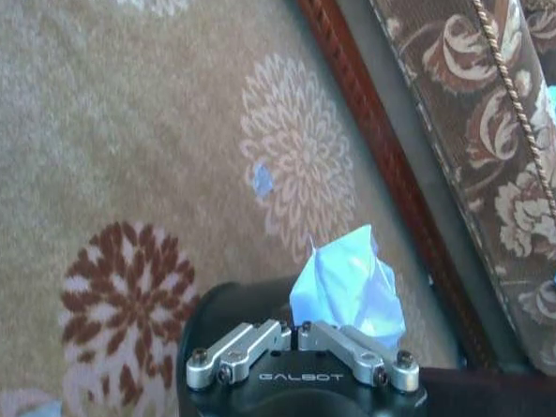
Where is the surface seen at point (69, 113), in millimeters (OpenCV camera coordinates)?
(-320, -109, 465)

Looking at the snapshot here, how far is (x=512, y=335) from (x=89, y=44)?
137.5 cm

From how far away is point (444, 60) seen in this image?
64.8 centimetres

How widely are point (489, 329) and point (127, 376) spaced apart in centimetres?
118.3

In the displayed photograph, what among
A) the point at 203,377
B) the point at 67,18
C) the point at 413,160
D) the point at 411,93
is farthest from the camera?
the point at 413,160

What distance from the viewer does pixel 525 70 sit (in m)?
0.636

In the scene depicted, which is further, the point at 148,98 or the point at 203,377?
the point at 148,98

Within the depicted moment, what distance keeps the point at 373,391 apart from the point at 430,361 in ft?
3.916

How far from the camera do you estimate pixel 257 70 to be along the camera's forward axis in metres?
0.766

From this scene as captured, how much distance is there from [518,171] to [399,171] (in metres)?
0.280

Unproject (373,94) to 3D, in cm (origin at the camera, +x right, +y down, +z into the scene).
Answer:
(26.0, -23.3, 83.1)

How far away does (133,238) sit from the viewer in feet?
1.634

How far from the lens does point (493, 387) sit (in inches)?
25.92

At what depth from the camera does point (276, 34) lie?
0.841m

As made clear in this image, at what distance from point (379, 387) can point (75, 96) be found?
1.760 ft

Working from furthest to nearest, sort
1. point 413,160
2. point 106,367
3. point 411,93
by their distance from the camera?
point 413,160 > point 411,93 > point 106,367

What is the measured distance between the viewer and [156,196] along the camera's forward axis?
53.6 cm

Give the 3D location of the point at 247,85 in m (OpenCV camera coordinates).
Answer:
(-0.074, -0.220, 0.732)

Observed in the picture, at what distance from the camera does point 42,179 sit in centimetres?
42.7

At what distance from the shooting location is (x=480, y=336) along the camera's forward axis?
1124mm

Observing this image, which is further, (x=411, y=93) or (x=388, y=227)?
(x=388, y=227)

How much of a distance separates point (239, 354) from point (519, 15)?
0.775 meters

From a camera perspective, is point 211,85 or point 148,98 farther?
point 211,85
